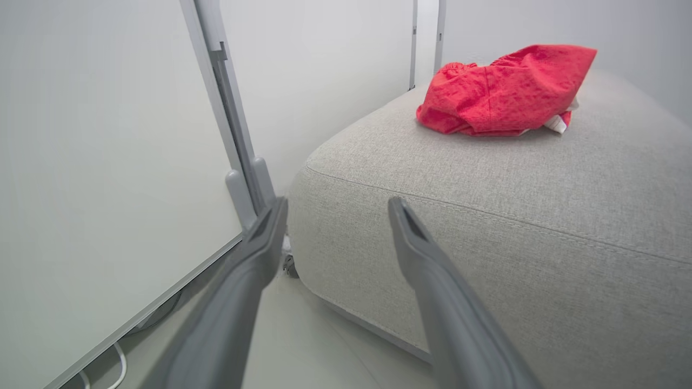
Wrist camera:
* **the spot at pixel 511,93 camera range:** 11.7 inches
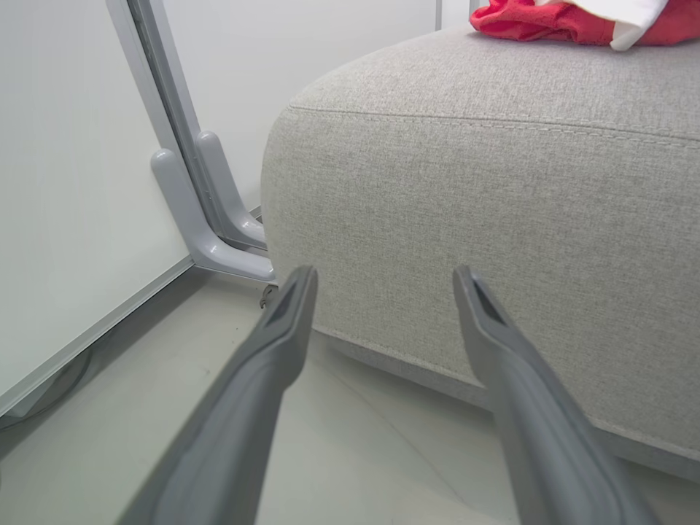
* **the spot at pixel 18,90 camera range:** 14.5 inches
